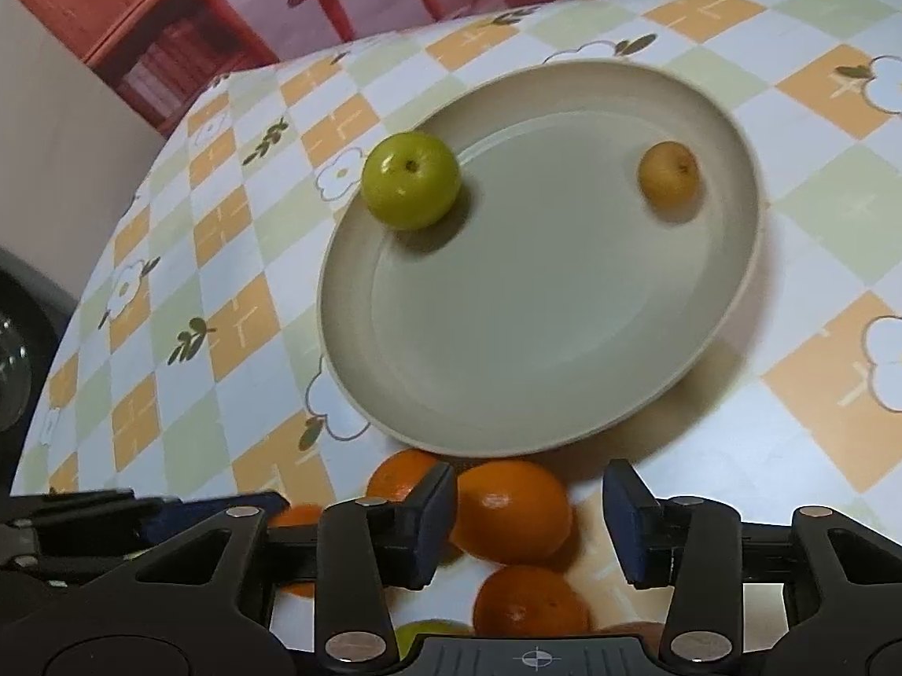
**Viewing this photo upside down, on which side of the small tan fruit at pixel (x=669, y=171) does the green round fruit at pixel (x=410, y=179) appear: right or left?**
Right.

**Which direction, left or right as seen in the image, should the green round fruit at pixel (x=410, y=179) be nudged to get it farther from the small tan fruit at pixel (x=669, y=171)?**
Left.

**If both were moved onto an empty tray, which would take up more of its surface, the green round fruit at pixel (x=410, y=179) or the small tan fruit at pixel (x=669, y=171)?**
The green round fruit.

